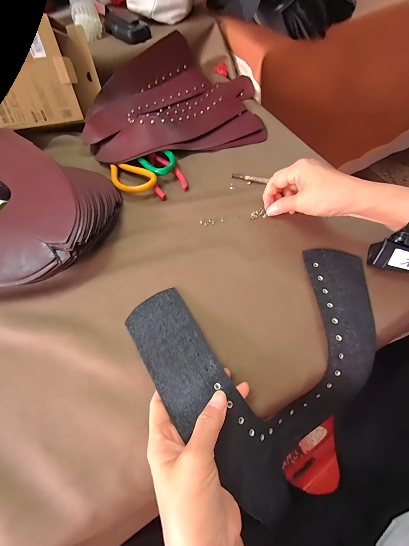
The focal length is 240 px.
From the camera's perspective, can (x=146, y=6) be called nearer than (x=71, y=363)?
No

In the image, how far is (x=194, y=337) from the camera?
0.863 feet

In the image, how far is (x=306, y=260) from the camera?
30.5 centimetres

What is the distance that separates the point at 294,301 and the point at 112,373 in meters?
0.216

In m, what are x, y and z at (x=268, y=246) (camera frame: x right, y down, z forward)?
(0.084, -0.034, 0.320)

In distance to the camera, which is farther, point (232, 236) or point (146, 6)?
point (146, 6)

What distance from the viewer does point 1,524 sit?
0.690 feet

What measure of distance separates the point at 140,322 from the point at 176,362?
0.068 m

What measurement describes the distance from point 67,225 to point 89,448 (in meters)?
0.240

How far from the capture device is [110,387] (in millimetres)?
256

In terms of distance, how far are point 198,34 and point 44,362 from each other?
63.3cm

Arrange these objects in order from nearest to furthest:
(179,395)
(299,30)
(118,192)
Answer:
(179,395) → (118,192) → (299,30)

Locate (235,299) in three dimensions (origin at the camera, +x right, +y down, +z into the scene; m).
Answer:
(0.037, 0.032, 0.289)

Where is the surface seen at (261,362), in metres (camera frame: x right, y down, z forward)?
(0.061, 0.096, 0.263)

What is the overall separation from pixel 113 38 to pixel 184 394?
629 millimetres

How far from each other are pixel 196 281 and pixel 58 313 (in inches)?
6.69

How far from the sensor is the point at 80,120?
43.7 centimetres

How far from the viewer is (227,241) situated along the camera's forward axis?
328 mm

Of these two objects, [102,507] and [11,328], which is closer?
[102,507]

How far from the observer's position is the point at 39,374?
0.268 m

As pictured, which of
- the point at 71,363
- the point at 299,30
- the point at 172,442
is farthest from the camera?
the point at 299,30

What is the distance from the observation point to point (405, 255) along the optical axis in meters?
0.270

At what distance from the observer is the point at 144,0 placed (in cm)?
46.4
